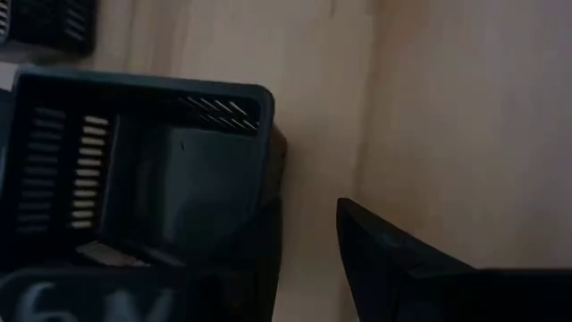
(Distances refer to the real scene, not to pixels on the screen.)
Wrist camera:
Distance (pixel (x=366, y=66), pixel (x=355, y=28)) - 20 mm
estimated depth of pixel (x=433, y=26) - 128 mm
lens-to-pixel (x=230, y=74) distance - 165 mm
dist pixel (x=180, y=152) to pixel (x=230, y=74) - 55 mm
line length pixel (x=433, y=26) to pixel (x=374, y=131) - 52 mm
depth to pixel (x=366, y=66) - 137 mm
